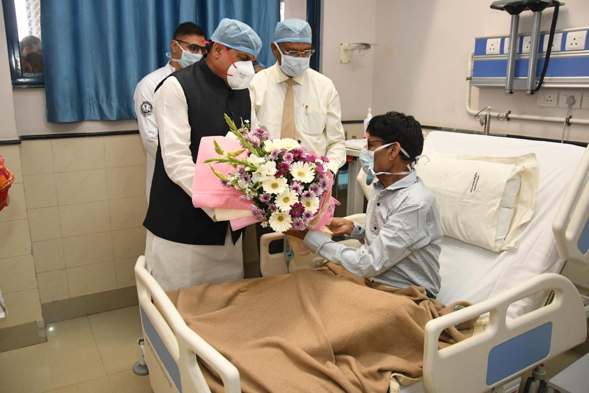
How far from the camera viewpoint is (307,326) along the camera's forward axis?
148 centimetres

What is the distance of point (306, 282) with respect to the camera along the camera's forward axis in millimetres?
1666

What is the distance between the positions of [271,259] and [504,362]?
100 centimetres

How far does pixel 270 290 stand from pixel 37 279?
1.82 meters

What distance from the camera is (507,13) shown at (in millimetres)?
2709

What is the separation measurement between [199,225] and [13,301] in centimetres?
152

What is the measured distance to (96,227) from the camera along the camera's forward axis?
9.93 feet

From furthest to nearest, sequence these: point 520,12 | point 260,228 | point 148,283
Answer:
point 260,228 → point 520,12 → point 148,283

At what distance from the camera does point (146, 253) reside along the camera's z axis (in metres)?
1.98

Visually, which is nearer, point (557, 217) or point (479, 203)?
point (557, 217)

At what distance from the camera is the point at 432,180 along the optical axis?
7.39 ft

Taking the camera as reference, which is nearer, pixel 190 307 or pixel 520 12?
pixel 190 307

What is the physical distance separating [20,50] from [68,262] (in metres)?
1.30

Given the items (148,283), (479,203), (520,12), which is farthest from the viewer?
(520,12)

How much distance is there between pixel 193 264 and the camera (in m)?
1.95

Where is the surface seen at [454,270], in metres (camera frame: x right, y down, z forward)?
(0.72, 0.33, 2.10)

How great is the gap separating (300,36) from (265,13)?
83 cm

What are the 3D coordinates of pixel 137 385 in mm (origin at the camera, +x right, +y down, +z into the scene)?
(-808, 970, 2391)

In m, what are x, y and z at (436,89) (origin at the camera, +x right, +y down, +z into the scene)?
(1.00, -0.75, 3.28)

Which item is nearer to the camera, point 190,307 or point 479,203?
point 190,307

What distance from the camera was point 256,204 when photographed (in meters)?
1.59

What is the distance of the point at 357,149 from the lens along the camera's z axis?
311 centimetres

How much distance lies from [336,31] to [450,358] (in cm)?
280
